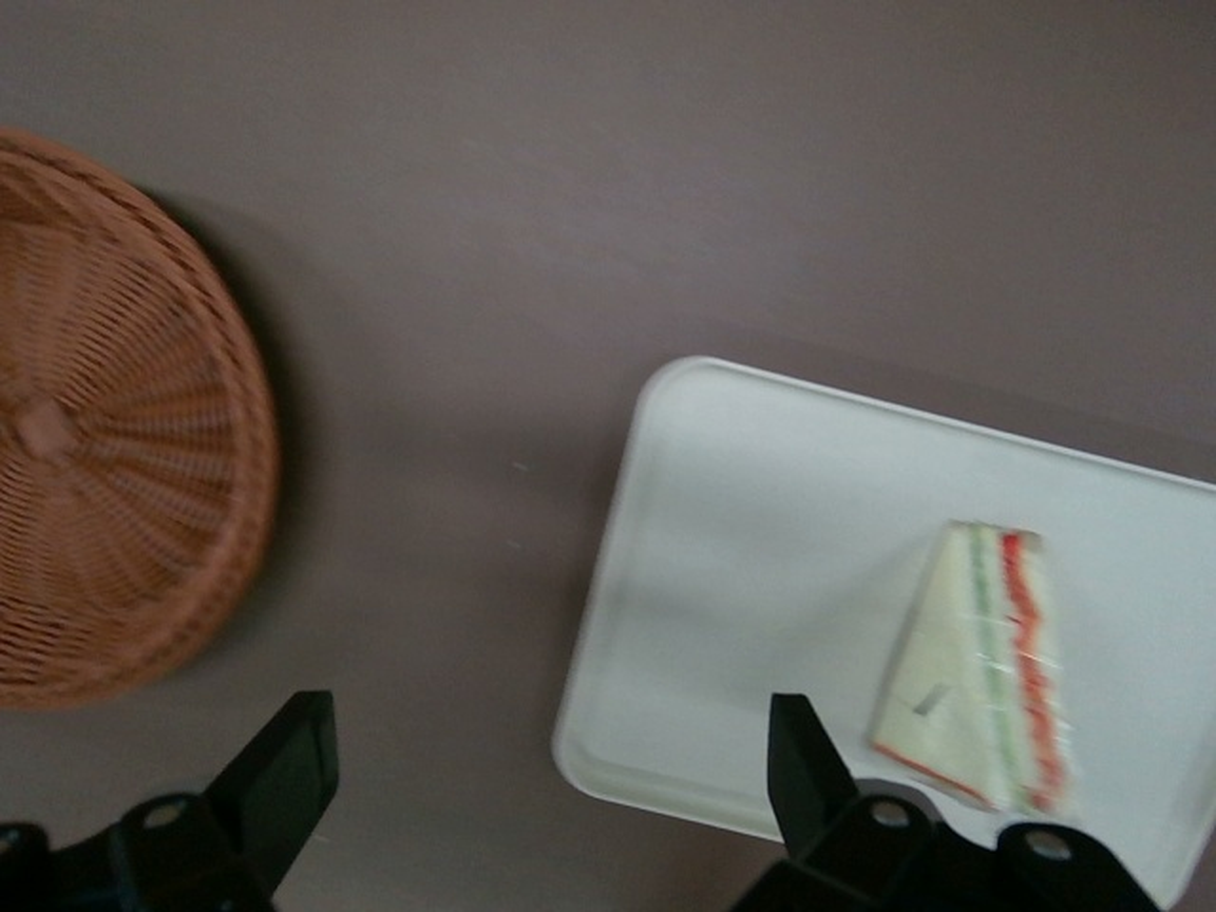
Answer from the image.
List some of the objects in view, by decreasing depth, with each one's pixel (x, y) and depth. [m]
white tray: [768, 532], 0.411 m
brown wicker basket: [139, 443], 0.404 m
wrapped sandwich: [969, 702], 0.382 m

